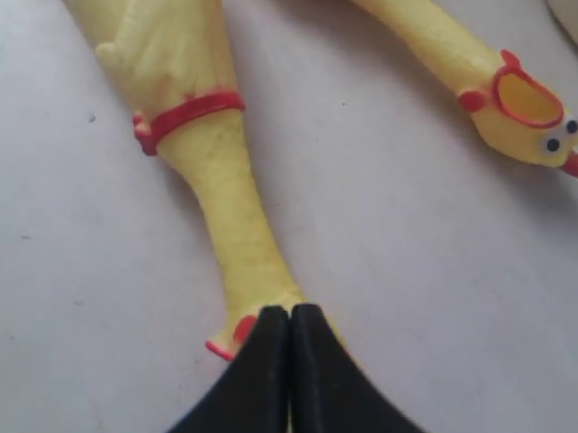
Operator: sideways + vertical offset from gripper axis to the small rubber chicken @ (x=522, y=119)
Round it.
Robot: right: 4 in; up: 1 in
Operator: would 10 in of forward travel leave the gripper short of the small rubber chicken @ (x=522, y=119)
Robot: no
